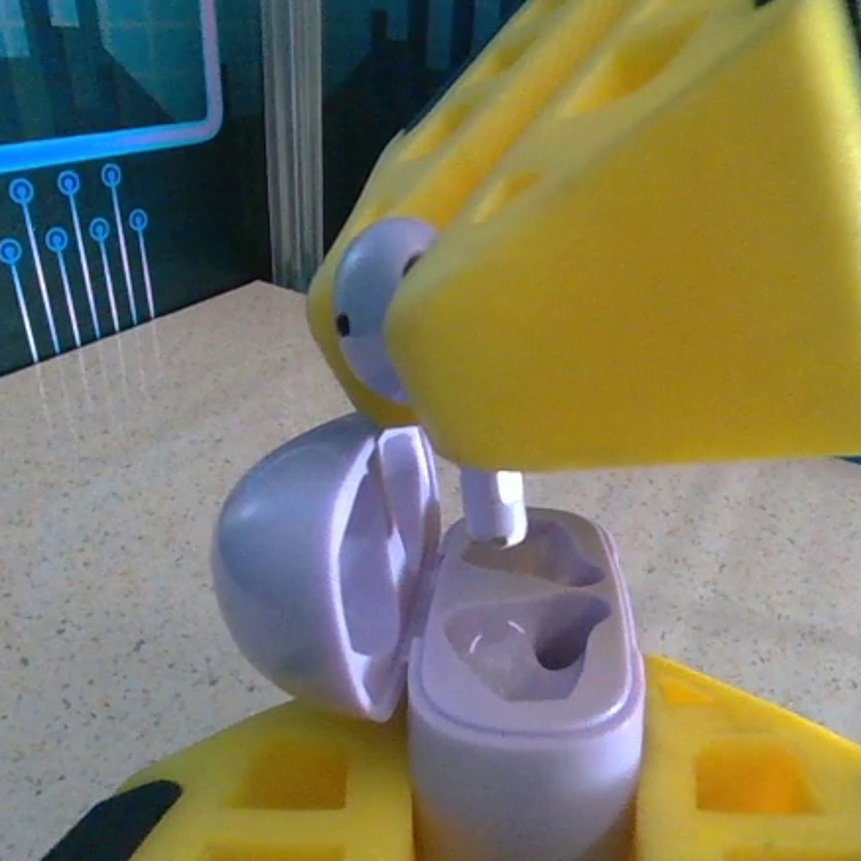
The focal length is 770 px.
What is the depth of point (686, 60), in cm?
5.1
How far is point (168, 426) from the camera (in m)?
0.522
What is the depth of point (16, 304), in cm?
55.5
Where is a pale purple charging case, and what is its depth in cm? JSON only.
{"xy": [525, 729], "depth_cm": 5.7}
